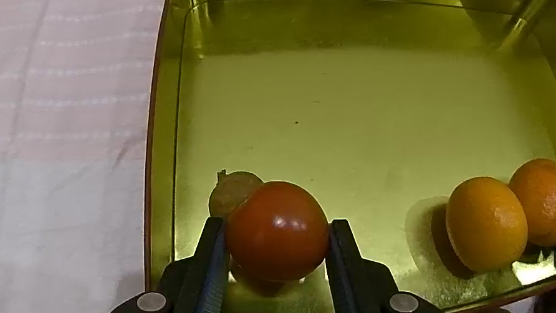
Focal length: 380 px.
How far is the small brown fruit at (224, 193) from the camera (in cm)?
14.8
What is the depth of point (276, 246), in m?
0.105
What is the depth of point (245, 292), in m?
0.146
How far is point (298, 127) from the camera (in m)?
0.181
